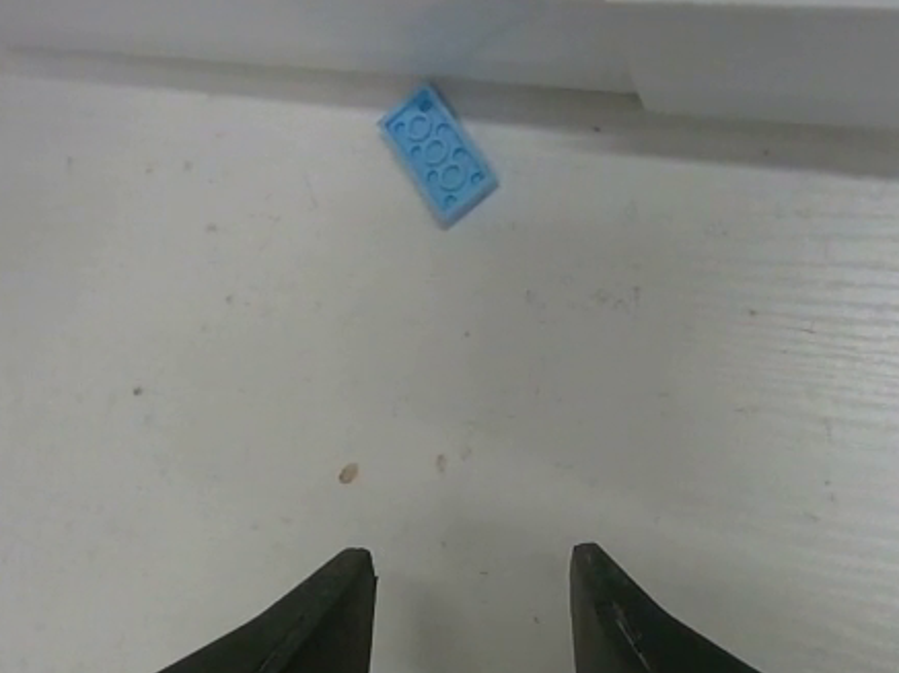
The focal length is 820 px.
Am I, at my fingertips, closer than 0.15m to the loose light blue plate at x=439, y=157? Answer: yes
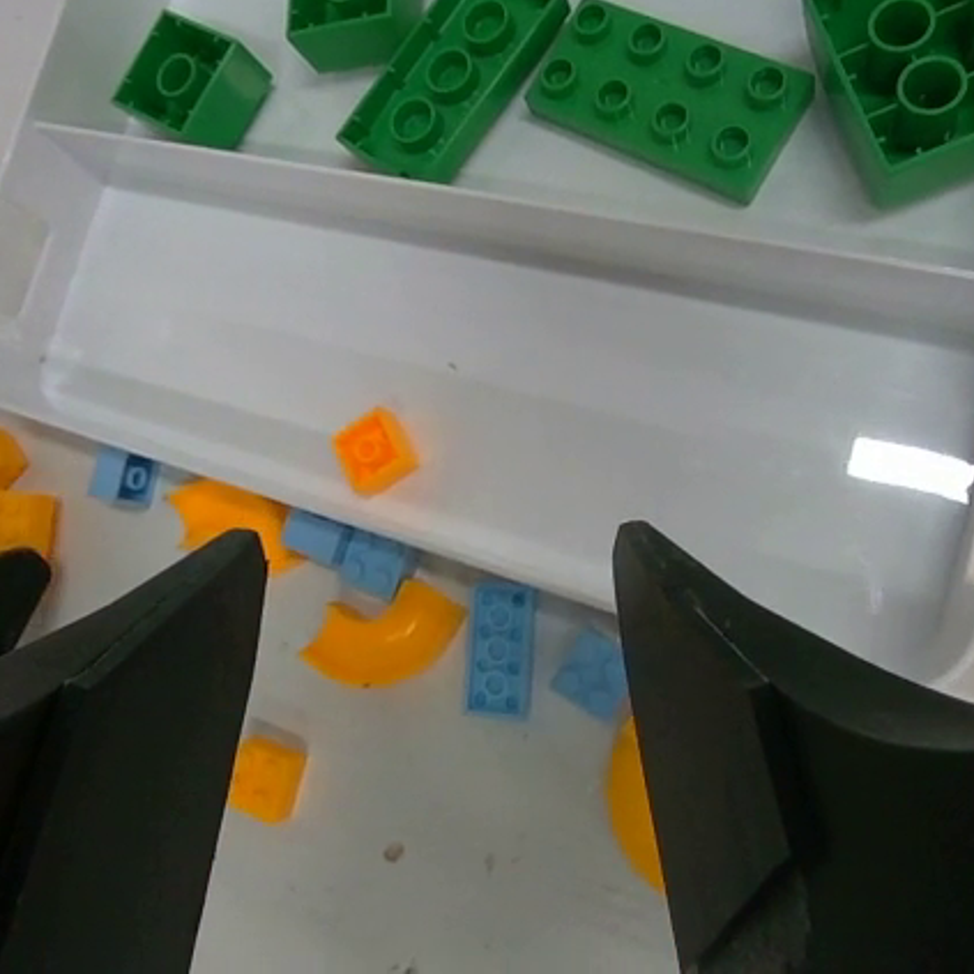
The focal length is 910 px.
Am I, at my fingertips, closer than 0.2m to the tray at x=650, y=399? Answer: yes
